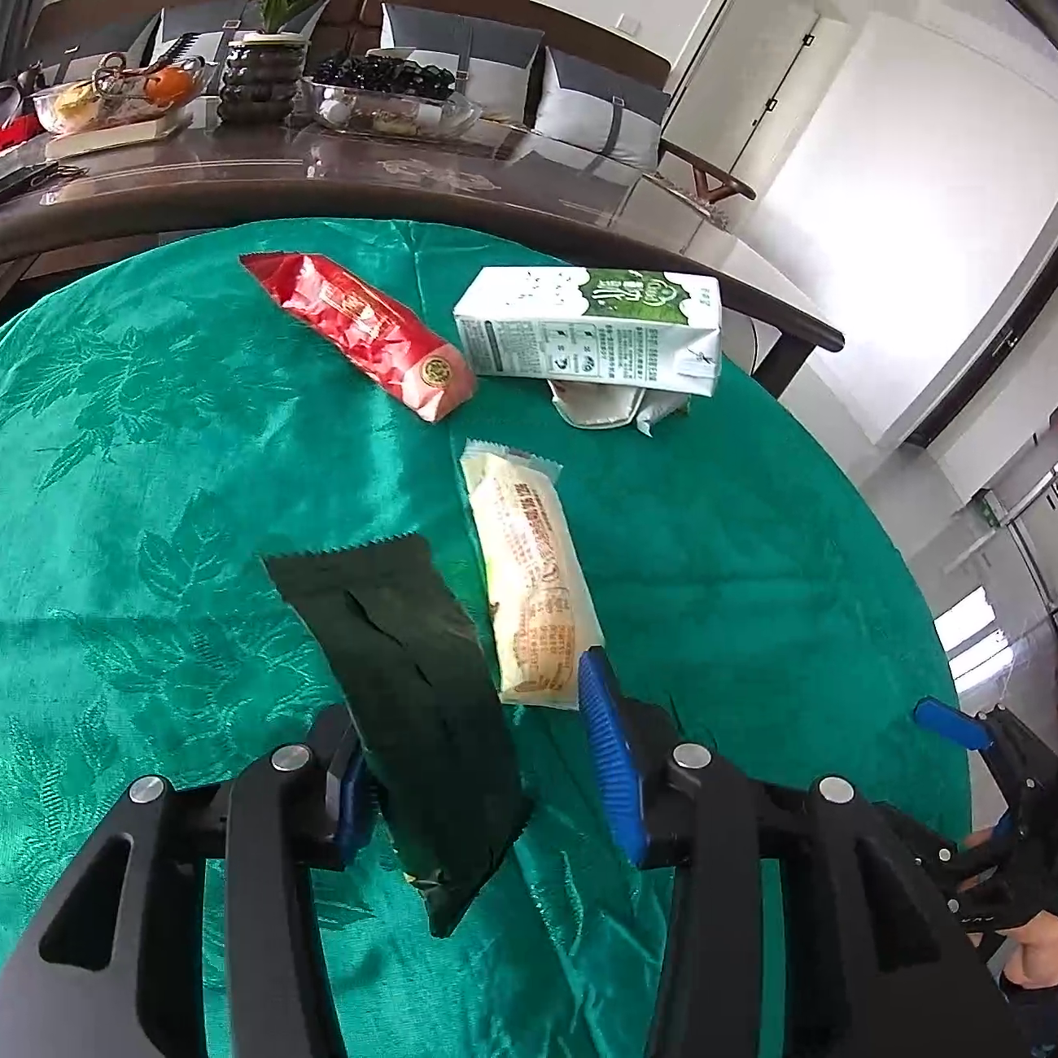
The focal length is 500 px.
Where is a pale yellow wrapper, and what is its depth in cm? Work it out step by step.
Pixel: (535, 587)
Endpoints: (485, 583), (580, 566)
Apparent size = √((580 − 485)² + (583 − 566)²) = 97 px
Physical size ≈ 2.9 cm
Distance from the camera = focal length × physical size ÷ apparent size = 500 × 2.9 ÷ 97 = 14.9 cm
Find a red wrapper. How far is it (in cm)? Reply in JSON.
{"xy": [360, 326], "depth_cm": 19.0}
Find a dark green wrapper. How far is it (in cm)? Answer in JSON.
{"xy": [408, 692], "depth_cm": 8.7}
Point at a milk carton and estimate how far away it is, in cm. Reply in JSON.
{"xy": [592, 334], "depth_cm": 19.8}
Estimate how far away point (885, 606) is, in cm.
25.3
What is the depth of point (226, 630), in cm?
12.7
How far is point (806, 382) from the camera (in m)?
1.873
